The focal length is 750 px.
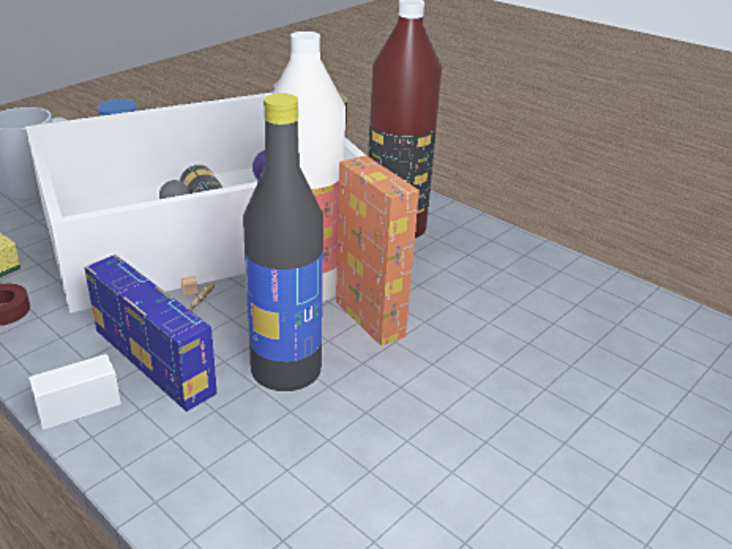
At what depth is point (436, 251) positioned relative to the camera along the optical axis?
1013mm

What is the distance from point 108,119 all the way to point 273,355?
516 mm

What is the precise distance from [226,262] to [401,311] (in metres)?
0.24

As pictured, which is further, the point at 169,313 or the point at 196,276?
the point at 196,276

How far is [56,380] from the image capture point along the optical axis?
703 mm

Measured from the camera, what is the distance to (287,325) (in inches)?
28.49

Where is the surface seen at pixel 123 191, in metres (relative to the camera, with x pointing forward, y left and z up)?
(1.115, 0.368, 0.126)

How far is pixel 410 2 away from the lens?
2.930 ft

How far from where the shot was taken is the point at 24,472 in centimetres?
166.1

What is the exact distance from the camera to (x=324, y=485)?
0.67m

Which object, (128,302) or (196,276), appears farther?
(196,276)

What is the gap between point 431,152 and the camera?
0.98 meters

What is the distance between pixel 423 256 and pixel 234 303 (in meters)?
0.27

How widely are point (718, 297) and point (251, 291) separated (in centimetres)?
204.7

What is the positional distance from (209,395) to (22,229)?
17.87 inches

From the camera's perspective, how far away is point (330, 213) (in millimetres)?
845

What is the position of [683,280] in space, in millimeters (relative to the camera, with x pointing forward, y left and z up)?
(2451, -1014, -17)

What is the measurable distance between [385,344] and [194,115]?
503 millimetres

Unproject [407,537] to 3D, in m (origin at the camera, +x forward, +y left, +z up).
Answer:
(0.632, -0.034, -0.219)

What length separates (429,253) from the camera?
1009mm
